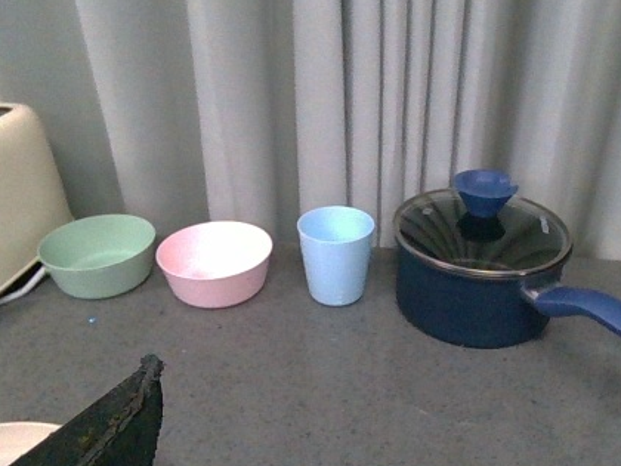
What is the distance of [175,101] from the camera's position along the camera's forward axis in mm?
687

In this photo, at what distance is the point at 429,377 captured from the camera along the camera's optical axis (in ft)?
1.64

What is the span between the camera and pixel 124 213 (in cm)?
76.5

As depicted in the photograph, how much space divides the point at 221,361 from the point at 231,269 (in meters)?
0.15

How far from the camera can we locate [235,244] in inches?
26.69

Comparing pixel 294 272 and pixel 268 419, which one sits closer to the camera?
pixel 268 419

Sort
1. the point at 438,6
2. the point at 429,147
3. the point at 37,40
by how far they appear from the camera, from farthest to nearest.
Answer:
the point at 37,40 > the point at 429,147 > the point at 438,6

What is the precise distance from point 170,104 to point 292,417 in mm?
394

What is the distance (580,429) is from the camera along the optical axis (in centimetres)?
43.9

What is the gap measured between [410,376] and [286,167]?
0.30 m

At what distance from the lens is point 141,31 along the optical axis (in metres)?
0.64

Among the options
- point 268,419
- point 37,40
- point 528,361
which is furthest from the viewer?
point 37,40

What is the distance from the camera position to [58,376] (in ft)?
1.71

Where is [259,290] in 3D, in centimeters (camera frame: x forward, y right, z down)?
(62.7, -5.3, 6.1)

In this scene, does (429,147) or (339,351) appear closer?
(339,351)

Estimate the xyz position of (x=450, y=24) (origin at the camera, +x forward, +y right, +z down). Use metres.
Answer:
(0.556, 0.133, -0.198)

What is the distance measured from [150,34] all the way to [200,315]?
0.30 m

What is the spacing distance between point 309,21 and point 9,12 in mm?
326

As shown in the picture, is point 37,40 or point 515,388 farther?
point 37,40

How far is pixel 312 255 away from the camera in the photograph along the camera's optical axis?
1.895 feet

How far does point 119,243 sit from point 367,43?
361 millimetres

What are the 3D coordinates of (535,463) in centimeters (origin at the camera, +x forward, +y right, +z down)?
(41.4, 16.5, 16.9)

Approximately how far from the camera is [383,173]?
64.6cm
